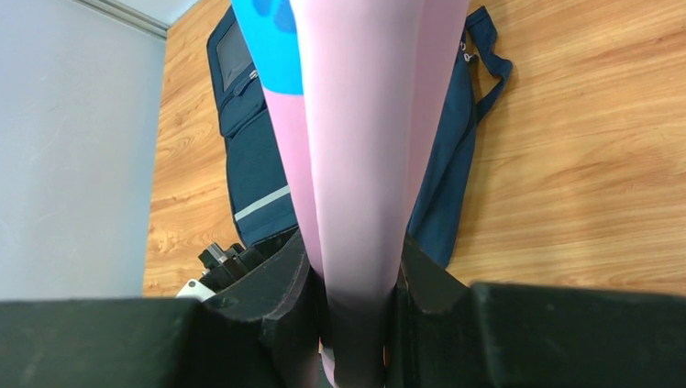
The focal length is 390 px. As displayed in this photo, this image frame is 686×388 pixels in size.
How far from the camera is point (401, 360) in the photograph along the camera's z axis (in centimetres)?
7.9

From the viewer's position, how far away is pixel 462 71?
355 mm

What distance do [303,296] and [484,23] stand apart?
39.1 centimetres

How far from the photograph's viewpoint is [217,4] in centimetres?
81.8

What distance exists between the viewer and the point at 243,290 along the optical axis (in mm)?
83

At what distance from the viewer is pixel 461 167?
348 mm

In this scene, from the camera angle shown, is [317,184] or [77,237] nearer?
[317,184]

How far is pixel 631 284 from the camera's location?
0.284m

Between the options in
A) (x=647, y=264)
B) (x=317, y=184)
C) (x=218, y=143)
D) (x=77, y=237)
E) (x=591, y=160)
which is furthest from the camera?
(x=77, y=237)

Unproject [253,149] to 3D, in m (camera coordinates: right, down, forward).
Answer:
(-0.103, -0.051, 0.456)

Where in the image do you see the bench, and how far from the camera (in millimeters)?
[609,149], 306 millimeters

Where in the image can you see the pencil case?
(361,104)

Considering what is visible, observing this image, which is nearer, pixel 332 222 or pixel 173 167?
pixel 332 222

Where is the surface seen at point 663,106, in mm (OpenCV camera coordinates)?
(242, -66, 286)

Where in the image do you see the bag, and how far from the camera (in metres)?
(251, 168), 0.457 metres

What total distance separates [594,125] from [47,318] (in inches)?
14.61

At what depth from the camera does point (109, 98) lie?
2.947 feet

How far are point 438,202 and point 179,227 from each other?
1.925ft

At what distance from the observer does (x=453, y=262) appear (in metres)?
0.381

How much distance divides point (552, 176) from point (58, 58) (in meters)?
0.969
